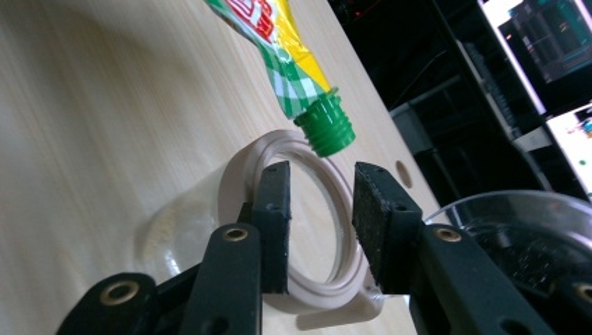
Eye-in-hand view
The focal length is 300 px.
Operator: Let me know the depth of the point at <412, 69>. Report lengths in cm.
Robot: roughly 185.4 cm
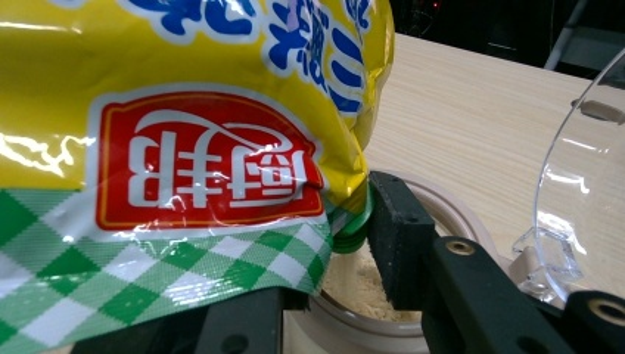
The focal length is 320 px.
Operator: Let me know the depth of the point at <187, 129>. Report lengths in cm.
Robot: roughly 6.0 cm
